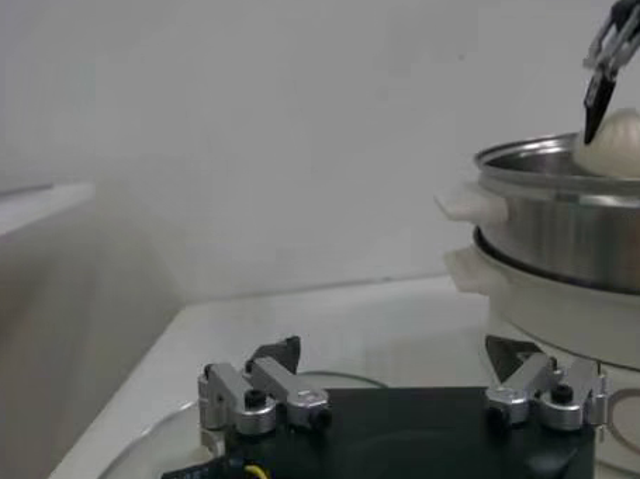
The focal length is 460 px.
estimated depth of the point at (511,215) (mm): 324
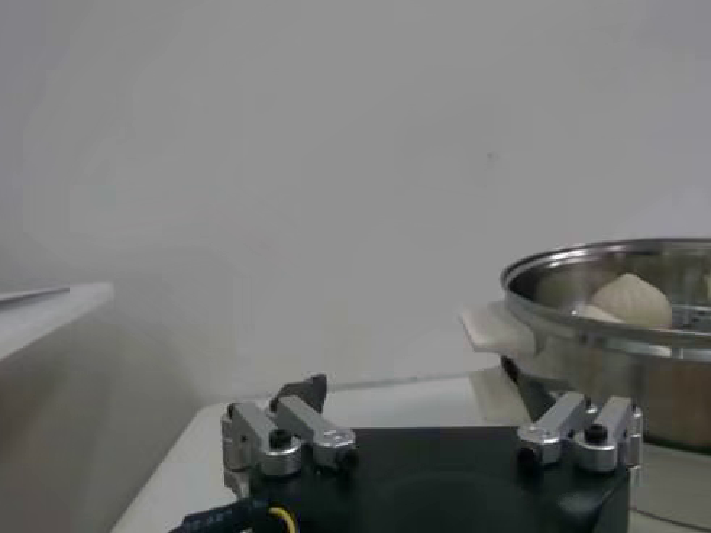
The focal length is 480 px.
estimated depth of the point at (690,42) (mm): 605
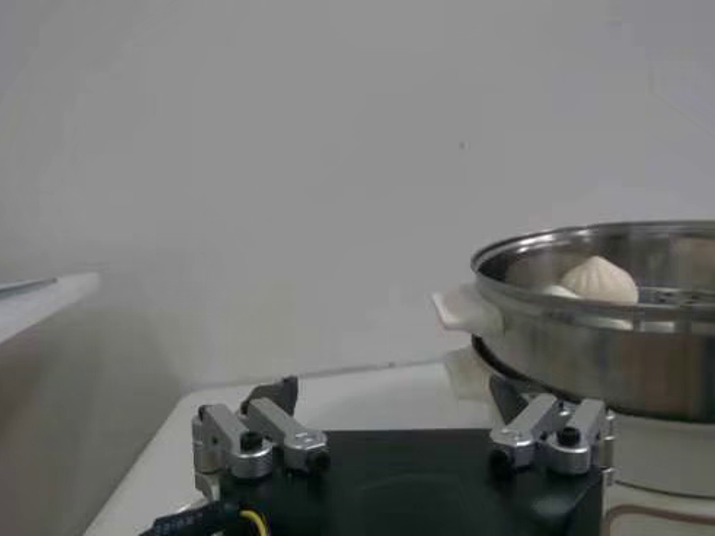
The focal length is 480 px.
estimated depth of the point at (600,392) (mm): 298
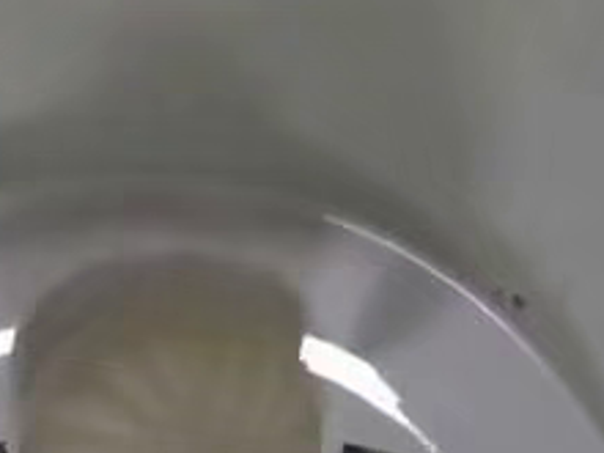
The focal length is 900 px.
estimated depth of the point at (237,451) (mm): 248
